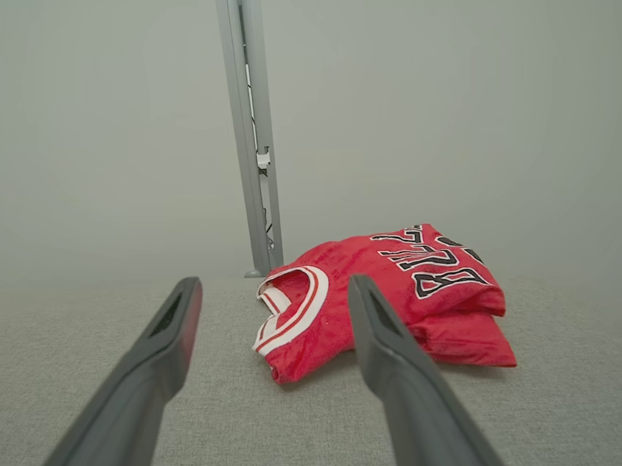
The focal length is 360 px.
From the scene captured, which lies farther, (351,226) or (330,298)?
(351,226)

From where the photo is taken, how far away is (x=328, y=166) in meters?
0.719

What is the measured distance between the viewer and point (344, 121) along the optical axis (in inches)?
27.29

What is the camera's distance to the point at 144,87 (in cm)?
65.6

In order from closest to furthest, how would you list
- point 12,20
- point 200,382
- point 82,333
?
point 200,382
point 82,333
point 12,20

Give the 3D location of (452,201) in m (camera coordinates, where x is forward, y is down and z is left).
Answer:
(0.742, -0.060, -0.271)

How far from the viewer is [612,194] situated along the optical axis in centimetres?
73.8

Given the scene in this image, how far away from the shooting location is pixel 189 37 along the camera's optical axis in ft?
2.092

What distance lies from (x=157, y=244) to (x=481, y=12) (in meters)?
0.728

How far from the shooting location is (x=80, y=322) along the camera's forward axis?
39.5 cm

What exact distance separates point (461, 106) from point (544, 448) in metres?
0.589

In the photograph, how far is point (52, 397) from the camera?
277 mm

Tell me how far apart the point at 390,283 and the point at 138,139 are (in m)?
0.588

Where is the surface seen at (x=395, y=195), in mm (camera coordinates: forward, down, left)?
(739, -72, -162)

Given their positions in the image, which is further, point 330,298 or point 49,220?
point 49,220

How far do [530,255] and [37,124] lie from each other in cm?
101.6

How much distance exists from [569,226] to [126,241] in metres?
0.899

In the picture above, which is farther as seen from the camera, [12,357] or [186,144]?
[186,144]

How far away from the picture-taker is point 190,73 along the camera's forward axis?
2.147ft

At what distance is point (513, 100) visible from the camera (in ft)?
2.242

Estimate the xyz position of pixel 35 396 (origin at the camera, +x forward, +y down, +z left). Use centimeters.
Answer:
(27.9, 14.2, 23.9)

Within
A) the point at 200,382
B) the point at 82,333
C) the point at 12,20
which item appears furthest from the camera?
the point at 12,20

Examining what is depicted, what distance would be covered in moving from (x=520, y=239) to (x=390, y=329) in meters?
0.784
